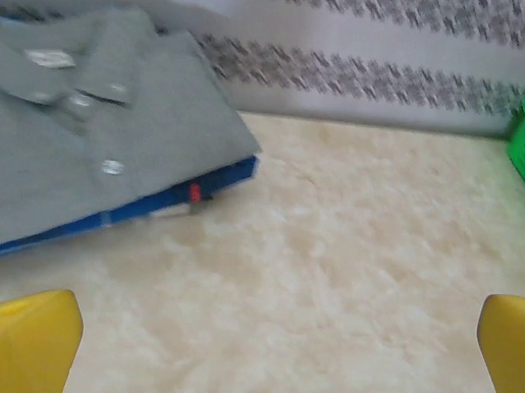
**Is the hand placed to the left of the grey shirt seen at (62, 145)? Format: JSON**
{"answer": false}

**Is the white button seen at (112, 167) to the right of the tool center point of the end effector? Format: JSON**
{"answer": false}

